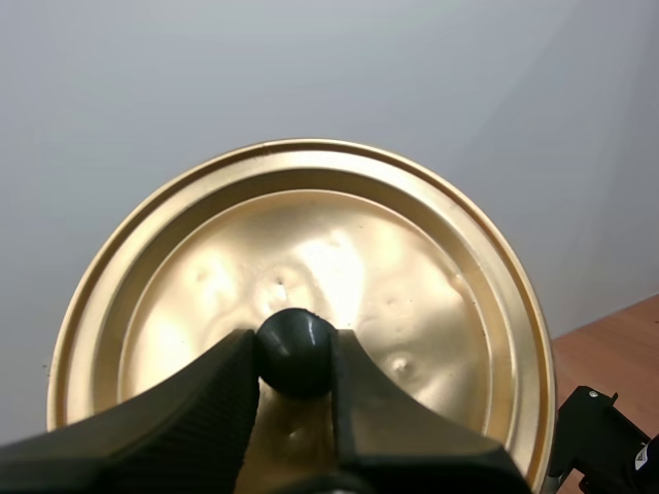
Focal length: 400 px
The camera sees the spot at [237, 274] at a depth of 6.2 inches.
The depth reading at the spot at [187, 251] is 6.3 inches.
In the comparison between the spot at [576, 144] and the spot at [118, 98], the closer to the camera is the spot at [118, 98].
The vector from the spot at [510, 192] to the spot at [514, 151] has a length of 2.2 inches.
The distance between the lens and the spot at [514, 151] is 20.6 inches.
